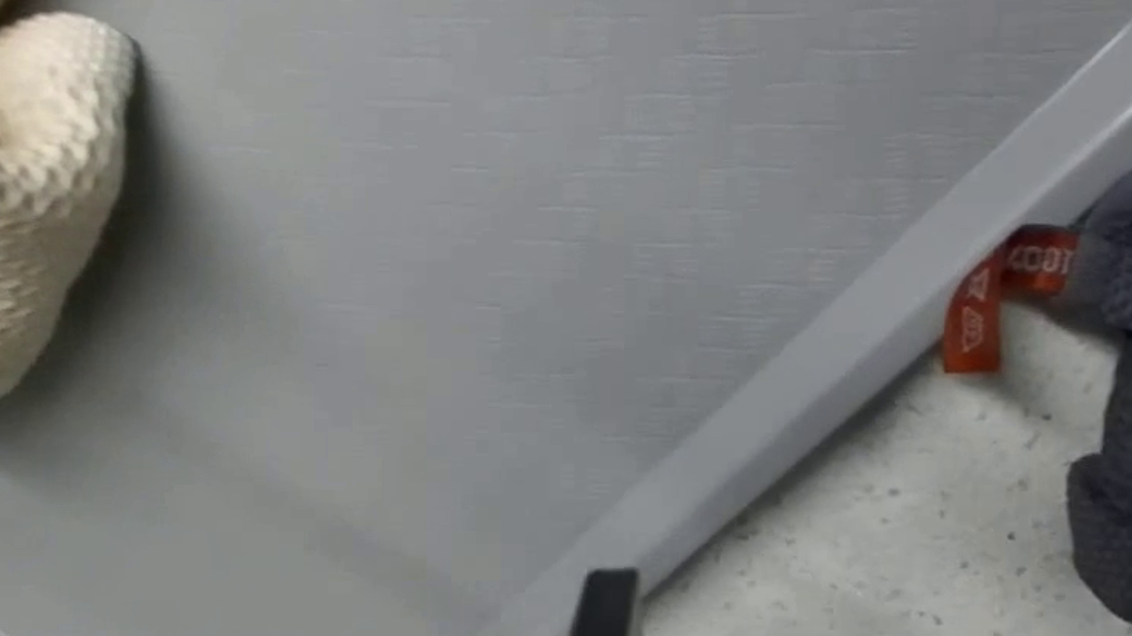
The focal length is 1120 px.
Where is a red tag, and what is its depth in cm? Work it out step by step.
Location: (1026, 268)
Endpoints: (945, 370), (1058, 228)
Apparent span = √((1058 − 945)² + (370 − 228)²) = 181 px
True span ≈ 3.7 cm
Depth = focal length × true span / apparent span = 1120 × 3.7 / 181 = 22.9 cm
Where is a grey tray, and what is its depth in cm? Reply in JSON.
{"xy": [569, 204], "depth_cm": 26.5}
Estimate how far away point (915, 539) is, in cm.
29.1
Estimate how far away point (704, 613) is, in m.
0.310
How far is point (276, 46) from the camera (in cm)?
25.9
